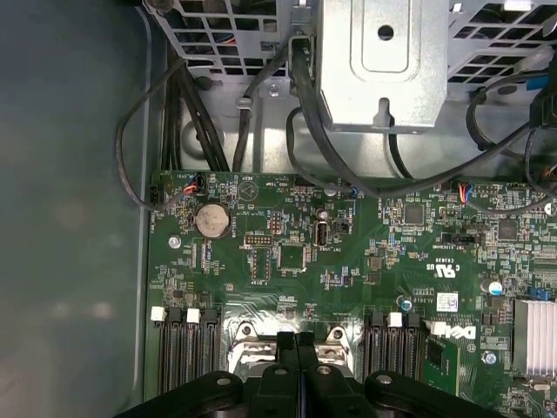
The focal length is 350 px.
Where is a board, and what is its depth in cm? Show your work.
Position in the image: (306, 257)
Endpoints: (148, 283), (514, 300)
Size in pixels = sqrt((514 - 148)^2 + (300 - 283)^2) = 366 px
Physical size: about 22.5 cm
Distance from the camera = focal length * physical size / size in pixels = 350 * 22.5 / 366 = 21.5 cm
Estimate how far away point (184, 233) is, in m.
0.213
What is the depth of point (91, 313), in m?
0.157
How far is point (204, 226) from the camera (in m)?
0.207
